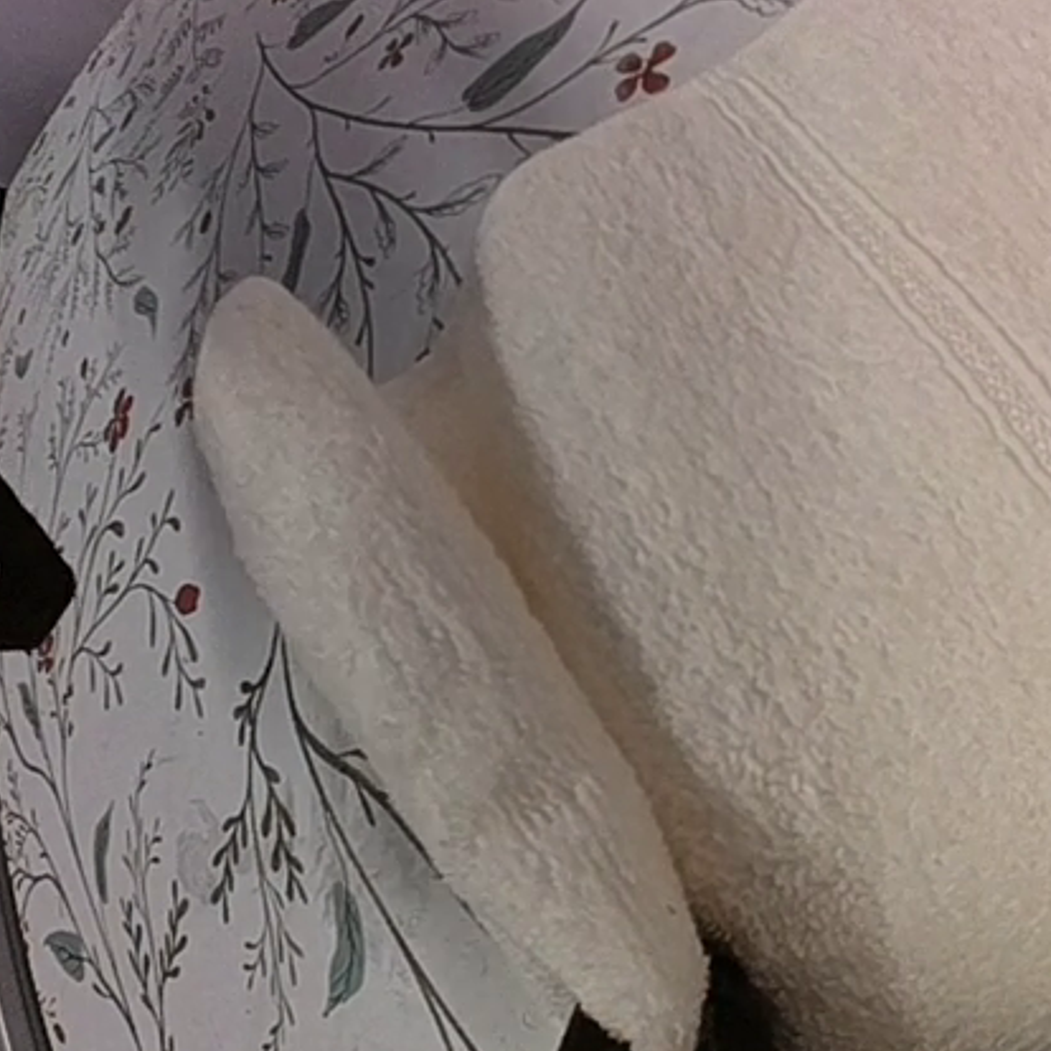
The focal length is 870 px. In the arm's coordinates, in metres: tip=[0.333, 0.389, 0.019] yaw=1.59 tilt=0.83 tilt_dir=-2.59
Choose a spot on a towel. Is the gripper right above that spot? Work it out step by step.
Towel: at (932, 427)
Spot straight below the gripper: (713, 970)
Error right in the image ≈ 0.035 m
Error up in the image ≈ 0.062 m
Image right, in the arm's axes = (cos(yaw), sin(yaw)) = (cos(1.59), sin(1.59)) = (-0.019, 1.000)
Image up, in the arm's axes = (-sin(yaw), cos(yaw)) = (-1.000, -0.019)
Move = error right · image right + error up · image up = 0.035 · (-0.019, 1.000) + 0.062 · (-1.000, -0.019) = (-0.063, 0.034) m
New position = tip + move = (0.333, 0.389) + (-0.063, 0.034) = (0.270, 0.423) m
Length of the move = √((-0.063)² + 0.034²) = 0.072 m
Lined up (within 0.02 m)? 0.072 ≥ 0.02, so no
